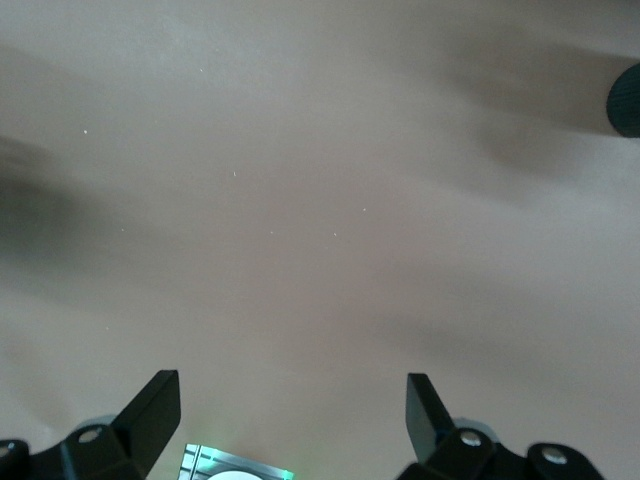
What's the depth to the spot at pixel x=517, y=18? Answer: It's 19.3 inches away.
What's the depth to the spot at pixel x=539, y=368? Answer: It's 23.9 inches away.
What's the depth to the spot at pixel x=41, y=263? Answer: It's 23.9 inches away.
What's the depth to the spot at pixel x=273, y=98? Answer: It's 20.8 inches away.
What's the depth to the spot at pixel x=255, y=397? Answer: It's 25.5 inches away.
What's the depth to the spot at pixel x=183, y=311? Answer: It's 24.2 inches away.
